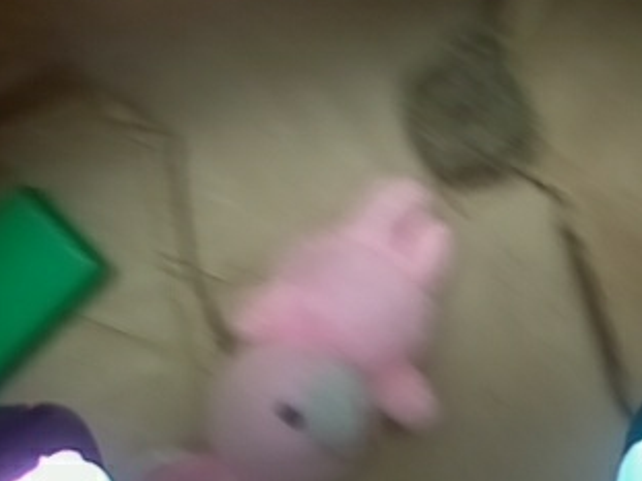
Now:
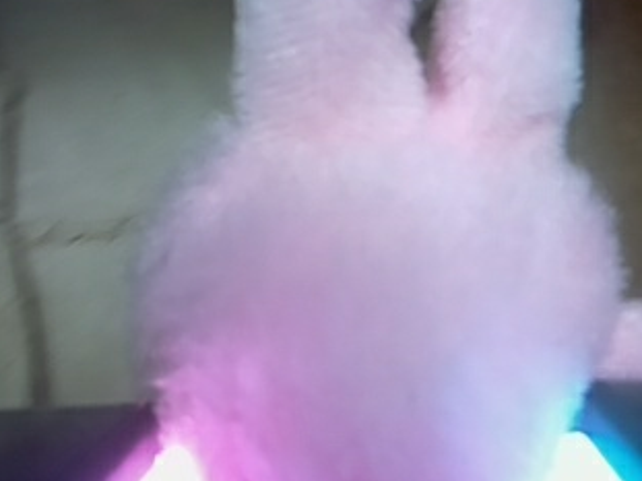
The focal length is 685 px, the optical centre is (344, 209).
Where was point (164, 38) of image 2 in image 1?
[301, 74]
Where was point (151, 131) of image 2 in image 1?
[307, 165]
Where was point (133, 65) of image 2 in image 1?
[278, 106]
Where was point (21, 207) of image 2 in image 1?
[203, 259]
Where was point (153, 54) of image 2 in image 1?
[295, 92]
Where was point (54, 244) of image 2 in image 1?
[240, 288]
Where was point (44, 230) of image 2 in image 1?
[228, 276]
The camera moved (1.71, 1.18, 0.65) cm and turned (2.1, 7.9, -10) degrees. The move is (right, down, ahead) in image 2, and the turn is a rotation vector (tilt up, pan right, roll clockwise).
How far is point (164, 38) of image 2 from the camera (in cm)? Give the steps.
Same point in image 1: (301, 74)
Lens distortion: small
Without the rotation = (301, 74) rotated by (-2.1, -7.9, 10) degrees = (228, 84)
Disparity in x = 228 − 164 = 64 px
Pixels from centre = 228 − 344 = -116 px
Depth = (focal length × move right − pixels from centre × move ahead) / disparity = (685 × 1.71 − (-116) × 0.65) / 64 = (1171.35 − (-75.4)) / 64 = 1246.75 / 64 = 19.5 cm
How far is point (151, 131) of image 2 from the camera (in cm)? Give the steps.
Same point in image 1: (307, 165)
Lens distortion: small
Without the rotation = (307, 165) rotated by (-2.1, -7.9, 10) degrees = (218, 175)
Disparity in x = 218 − 151 = 67 px
Pixels from centre = 218 − 344 = -126 px
Depth = (focal length × move right − pixels from centre × move ahead) / disparity = (685 × 1.71 − (-126) × 0.65) / 67 = (1171.35 − (-81.9)) / 67 = 1253.25 / 67 = 18.7 cm
